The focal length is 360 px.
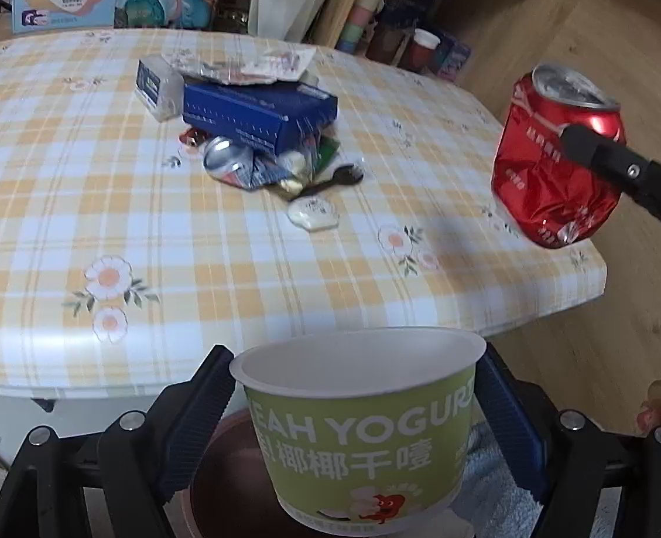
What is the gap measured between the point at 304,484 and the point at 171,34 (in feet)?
2.177

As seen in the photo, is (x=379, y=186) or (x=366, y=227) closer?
(x=366, y=227)

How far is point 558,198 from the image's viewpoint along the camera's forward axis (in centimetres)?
15.6

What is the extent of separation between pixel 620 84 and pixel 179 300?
35.65 inches

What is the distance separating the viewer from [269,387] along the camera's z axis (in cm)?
8.6

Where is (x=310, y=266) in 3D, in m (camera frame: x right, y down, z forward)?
(-0.017, -0.002, 0.306)

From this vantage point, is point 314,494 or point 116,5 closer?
point 314,494

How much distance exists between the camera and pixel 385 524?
8.2 centimetres

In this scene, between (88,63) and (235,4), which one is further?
(235,4)

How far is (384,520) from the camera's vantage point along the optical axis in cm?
8.1

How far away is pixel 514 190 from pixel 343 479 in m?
0.164

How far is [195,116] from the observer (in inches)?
12.23

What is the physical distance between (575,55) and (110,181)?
38.05 inches

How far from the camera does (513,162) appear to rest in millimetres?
167

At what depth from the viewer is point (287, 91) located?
36.8 centimetres

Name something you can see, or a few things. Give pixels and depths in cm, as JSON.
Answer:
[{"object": "yogurt cup", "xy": [362, 424], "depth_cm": 7.8}, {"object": "brown bin", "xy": [236, 524], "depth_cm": 48.8}]

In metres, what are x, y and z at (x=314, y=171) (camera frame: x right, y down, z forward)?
(-0.016, -0.098, 0.355)

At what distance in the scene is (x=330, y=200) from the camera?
36.4 centimetres
